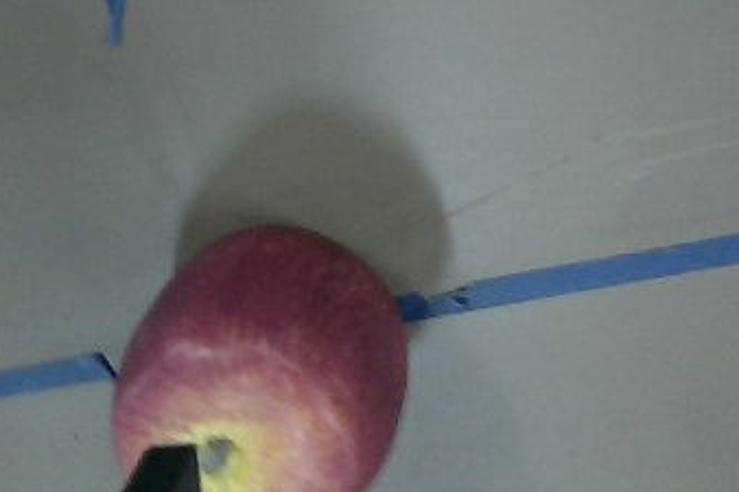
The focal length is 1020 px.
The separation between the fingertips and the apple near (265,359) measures 0.097 meters.
